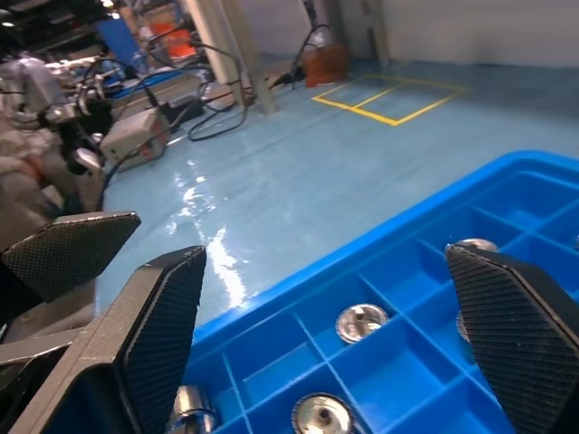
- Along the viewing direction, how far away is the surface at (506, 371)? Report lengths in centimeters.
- 7.7 centimeters
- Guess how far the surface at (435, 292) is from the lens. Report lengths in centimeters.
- 22.1 centimeters
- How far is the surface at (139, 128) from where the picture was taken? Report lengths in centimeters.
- 77.2 centimeters
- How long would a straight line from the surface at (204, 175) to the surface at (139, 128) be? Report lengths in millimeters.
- 250 millimeters
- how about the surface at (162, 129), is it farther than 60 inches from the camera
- no
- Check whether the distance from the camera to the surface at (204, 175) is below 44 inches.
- yes
